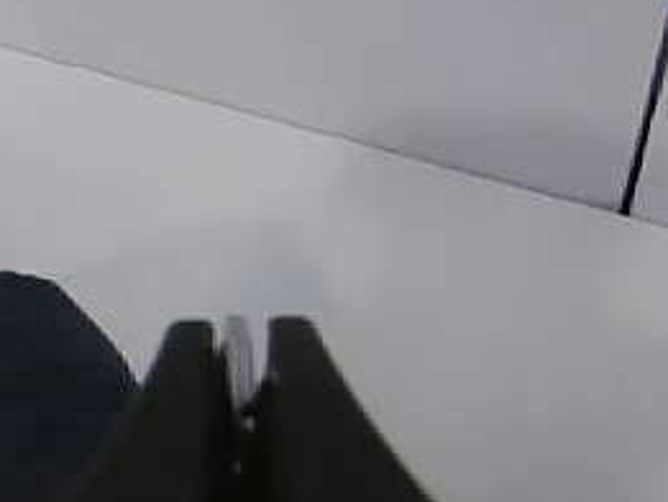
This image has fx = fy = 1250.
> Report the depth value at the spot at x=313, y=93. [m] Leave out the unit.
0.492
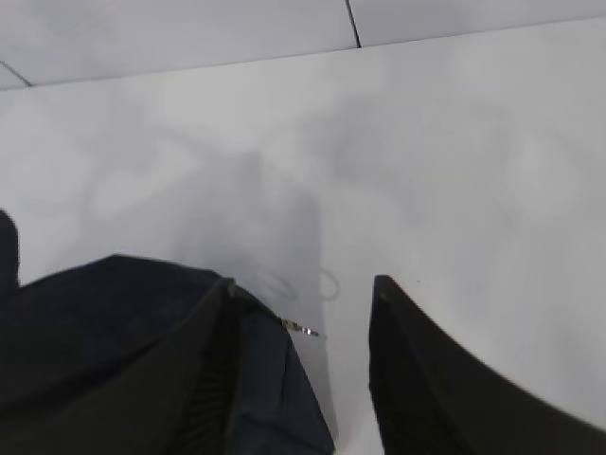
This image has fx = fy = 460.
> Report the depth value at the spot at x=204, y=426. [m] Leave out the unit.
0.083
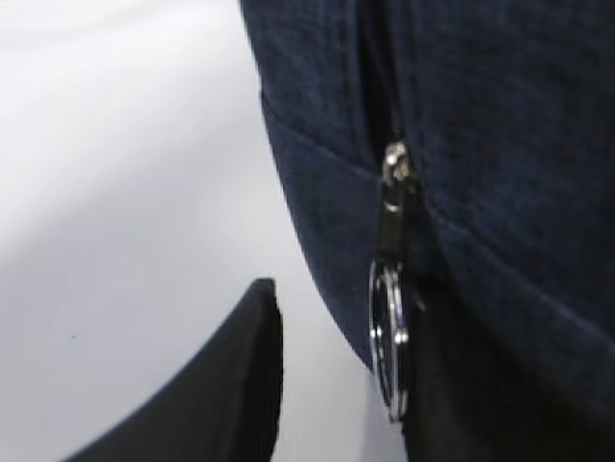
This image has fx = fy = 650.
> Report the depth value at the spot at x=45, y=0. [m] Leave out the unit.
0.410
